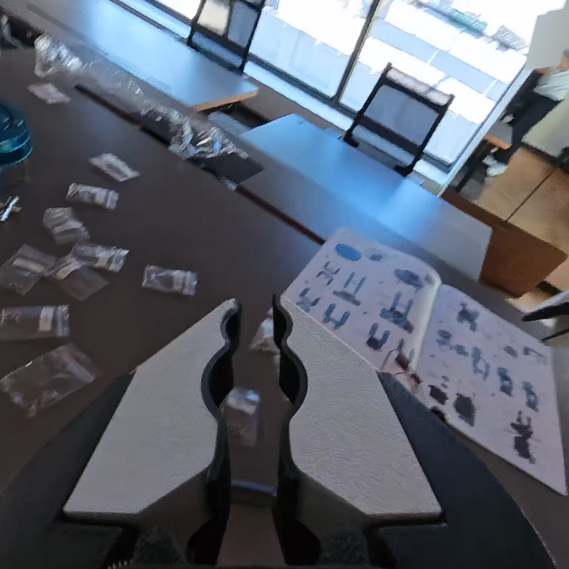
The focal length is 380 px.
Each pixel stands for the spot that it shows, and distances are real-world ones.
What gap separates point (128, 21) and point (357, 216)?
237.2 centimetres

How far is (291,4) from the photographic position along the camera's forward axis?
3.496m

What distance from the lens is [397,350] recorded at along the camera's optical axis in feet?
1.652

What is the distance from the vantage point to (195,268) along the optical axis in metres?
0.500

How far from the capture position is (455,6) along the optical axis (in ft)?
10.003

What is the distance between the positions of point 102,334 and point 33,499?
0.353 metres

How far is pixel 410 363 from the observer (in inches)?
19.56

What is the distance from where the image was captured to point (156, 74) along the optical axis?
193.9 cm

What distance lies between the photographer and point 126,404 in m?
0.081

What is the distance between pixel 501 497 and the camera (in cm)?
6.4

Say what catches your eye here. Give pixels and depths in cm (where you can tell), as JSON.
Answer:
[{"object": "booklet", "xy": [443, 347], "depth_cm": 55.2}, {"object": "small clear parts bag", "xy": [242, 413]}]

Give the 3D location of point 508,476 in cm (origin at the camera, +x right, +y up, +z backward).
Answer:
(25.9, -22.8, -42.7)

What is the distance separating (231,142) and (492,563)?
81.3 centimetres

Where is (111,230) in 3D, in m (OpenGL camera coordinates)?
(-0.231, 0.065, -0.497)
